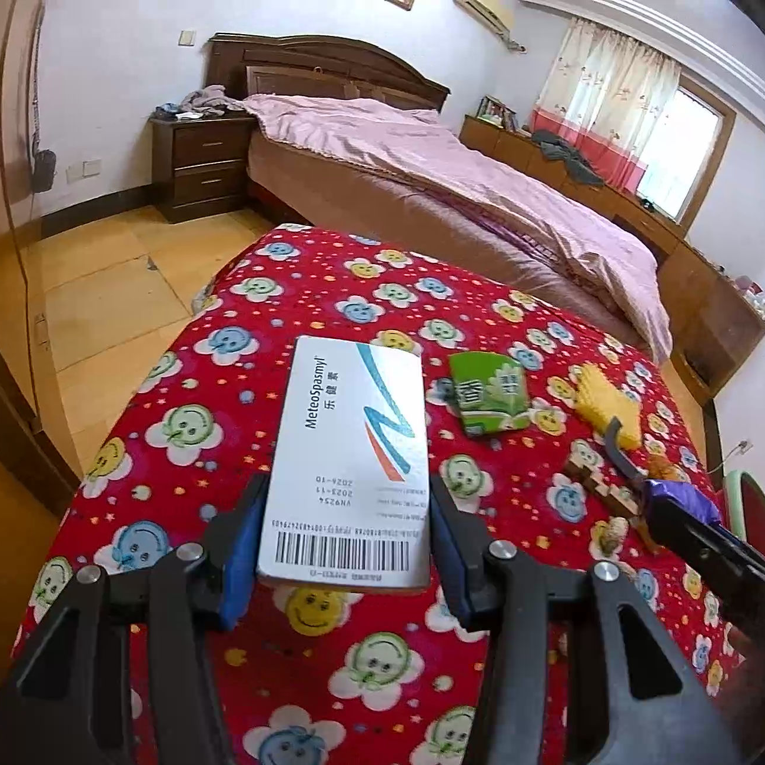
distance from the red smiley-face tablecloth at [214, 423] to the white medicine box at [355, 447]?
4.5 inches
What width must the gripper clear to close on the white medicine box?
1.9 inches
